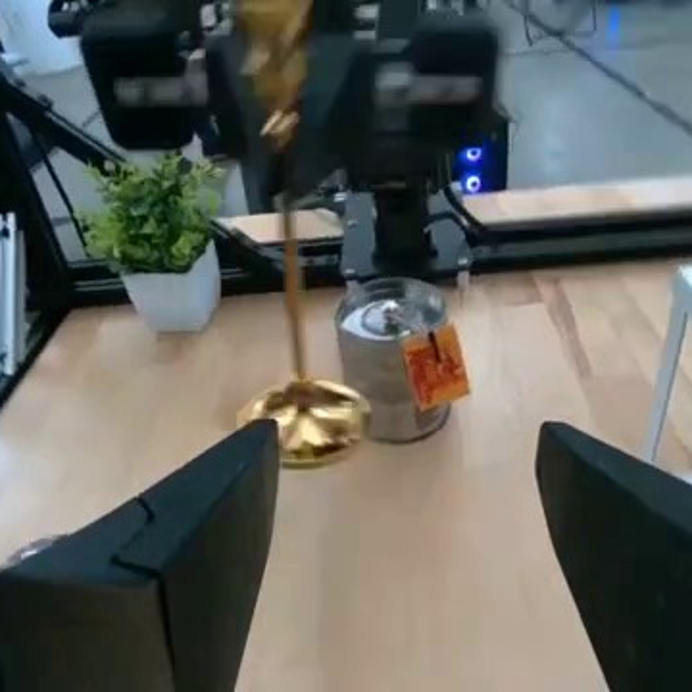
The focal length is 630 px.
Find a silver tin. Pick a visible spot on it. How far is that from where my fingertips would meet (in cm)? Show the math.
Where the fingertips would meet: at (419, 450), depth ≈ 10.9 cm
Silver tin: at (398, 362), depth ≈ 39.4 cm
Ahead = object depth − fingertip depth = 39.4 − 10.9 = 28.5 cm
Right of the fingertips ≈ 1.5 cm
Down from the fingertips ≈ -0.7 cm
Straight-line distance = √(ahead² + right² + down²) = √(28.5² + 1.5² + (-0.7)²) = 28.5 cm
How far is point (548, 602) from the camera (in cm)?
33.1
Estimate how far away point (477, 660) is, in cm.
31.1
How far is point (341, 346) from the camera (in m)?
0.421
